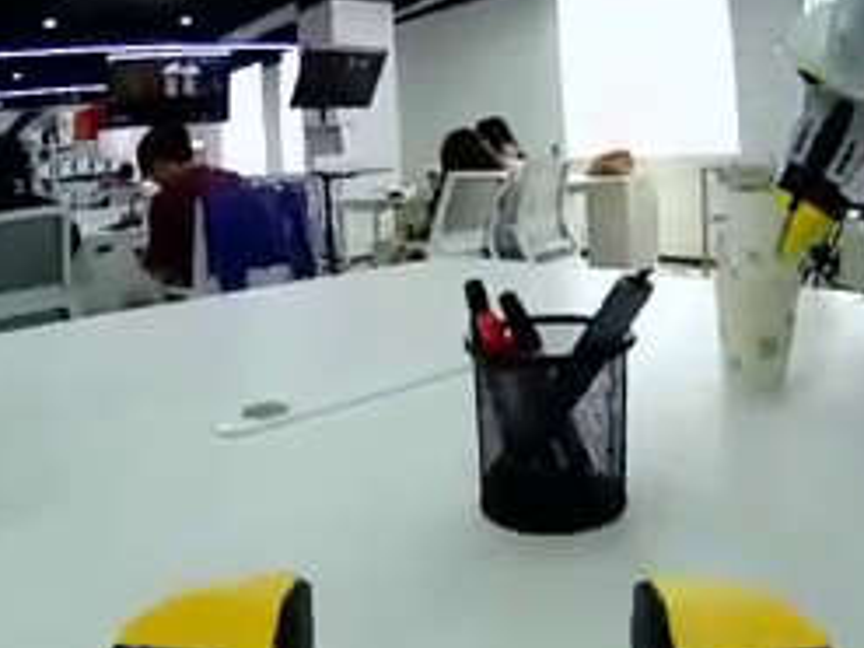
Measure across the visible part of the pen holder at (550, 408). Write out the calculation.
Physical size: about 7.3 cm
Opposite edges: (480, 425), (624, 425)
Apparent size = 624 - 480 = 144 px
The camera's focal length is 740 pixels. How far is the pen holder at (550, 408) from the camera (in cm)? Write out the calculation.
Depth = focal length * physical size / apparent size = 740 * 7.3 / 144 = 37.5 cm
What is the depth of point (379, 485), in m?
0.434
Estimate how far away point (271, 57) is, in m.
5.347
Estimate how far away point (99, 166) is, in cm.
505.8
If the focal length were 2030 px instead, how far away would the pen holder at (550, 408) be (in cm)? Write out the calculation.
Depth = focal length * physical size / apparent size = 2030 * 7.3 / 144 = 102.9 cm
